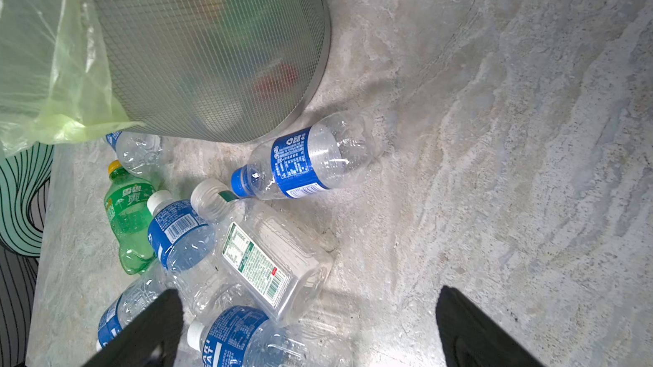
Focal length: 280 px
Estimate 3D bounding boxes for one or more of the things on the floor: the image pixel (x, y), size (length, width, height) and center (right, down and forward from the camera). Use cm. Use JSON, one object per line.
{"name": "clear plastic bottle", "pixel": [284, 270], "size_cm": [15.8, 6.0, 6.0], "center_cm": [-6.9, 4.1, 28.5]}

